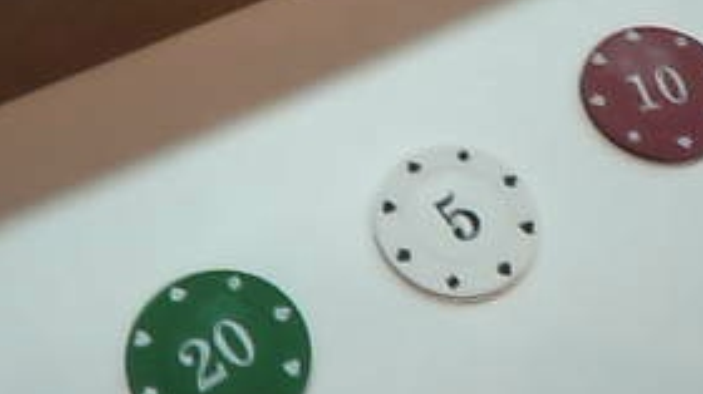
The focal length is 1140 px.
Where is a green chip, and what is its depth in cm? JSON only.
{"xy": [219, 347], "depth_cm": 23.8}
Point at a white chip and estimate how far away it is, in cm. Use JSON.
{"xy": [453, 212], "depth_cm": 26.0}
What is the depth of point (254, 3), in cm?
28.4
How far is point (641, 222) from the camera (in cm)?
26.4
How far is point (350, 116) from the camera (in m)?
0.270
